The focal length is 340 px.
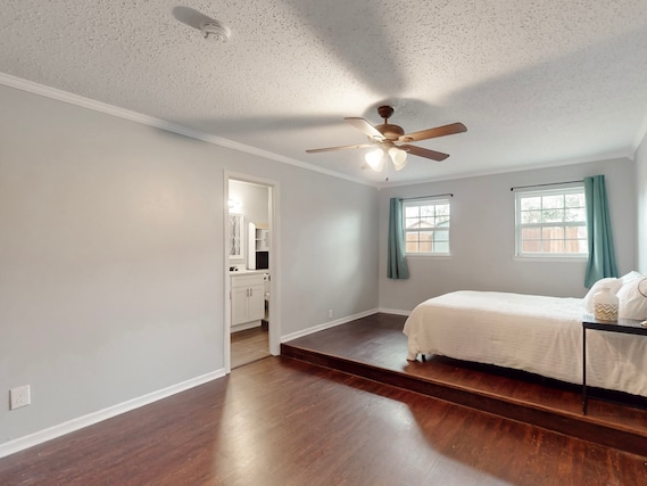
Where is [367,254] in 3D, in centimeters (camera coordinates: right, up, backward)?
(76, -19, -582)

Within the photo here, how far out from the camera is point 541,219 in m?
4.64

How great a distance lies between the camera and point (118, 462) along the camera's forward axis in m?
2.14

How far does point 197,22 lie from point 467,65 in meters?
1.55

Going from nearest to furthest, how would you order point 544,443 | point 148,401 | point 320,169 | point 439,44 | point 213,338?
point 439,44, point 544,443, point 148,401, point 213,338, point 320,169

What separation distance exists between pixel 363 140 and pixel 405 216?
8.67 feet

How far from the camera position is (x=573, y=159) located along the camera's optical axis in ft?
13.9

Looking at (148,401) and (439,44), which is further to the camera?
(148,401)

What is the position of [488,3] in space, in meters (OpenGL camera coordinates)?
(0.75, 1.09, -1.54)

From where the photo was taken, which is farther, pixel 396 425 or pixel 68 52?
pixel 396 425

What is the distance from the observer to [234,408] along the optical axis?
2.82 meters

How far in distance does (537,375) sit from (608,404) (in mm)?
544

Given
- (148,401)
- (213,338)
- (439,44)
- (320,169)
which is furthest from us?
(320,169)

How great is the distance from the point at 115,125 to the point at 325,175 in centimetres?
272

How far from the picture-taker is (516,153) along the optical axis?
13.1ft

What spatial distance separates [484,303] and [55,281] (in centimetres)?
367

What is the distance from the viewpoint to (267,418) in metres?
2.64

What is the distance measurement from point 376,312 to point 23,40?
5.38m

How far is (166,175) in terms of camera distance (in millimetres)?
3104

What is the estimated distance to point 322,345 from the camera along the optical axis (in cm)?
408

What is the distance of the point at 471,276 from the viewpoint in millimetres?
5139

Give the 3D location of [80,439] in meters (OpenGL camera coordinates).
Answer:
(-1.67, -1.35, -2.40)
